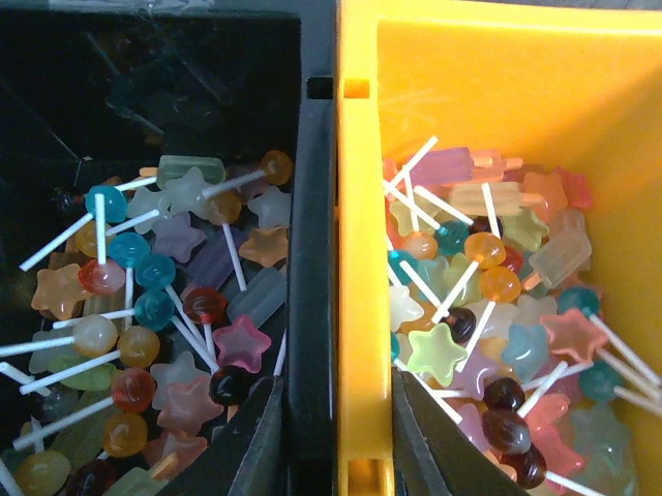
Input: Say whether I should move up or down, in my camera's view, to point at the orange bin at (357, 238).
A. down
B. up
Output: B
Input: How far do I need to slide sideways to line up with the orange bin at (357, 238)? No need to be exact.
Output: 4 millimeters right
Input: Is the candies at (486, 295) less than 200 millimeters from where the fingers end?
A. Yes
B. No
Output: A
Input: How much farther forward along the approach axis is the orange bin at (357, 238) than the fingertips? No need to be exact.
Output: 9 millimeters
